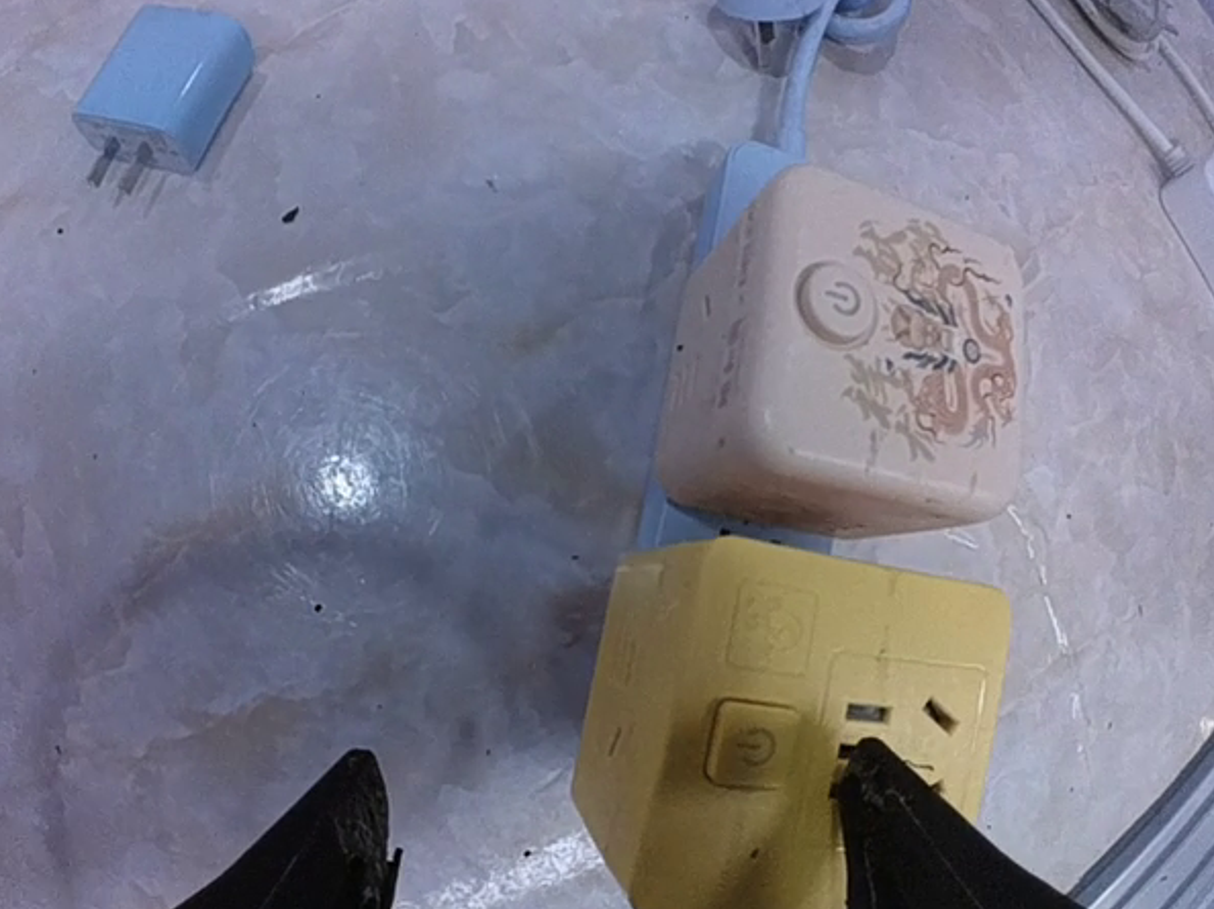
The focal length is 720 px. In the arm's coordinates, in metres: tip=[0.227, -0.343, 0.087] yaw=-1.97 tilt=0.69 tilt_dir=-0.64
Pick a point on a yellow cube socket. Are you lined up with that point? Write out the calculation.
Yellow cube socket: pixel (765, 691)
Where the gripper would land, going straight down: (573, 732)
Gap right in the image ≈ 0.022 m
Gap up in the image ≈ 0.012 m
Image right, in the arm's axes = (cos(yaw), sin(yaw)) = (cos(-1.97), sin(-1.97)) = (-0.389, -0.921)
Image up, in the arm's axes = (-sin(yaw), cos(yaw)) = (0.921, -0.389)
Move = gap right × image right + gap up × image up = 0.022 × (-0.389, -0.921) + 0.012 × (0.921, -0.389) = (0.002, -0.025) m
New position = tip + move = (0.227, -0.343) + (0.002, -0.025) = (0.229, -0.368) m
Length of the move = √(0.002² + (-0.025)²) = 0.025 m
Lined up (within 0.02 m)? 0.025 ≥ 0.02, so no
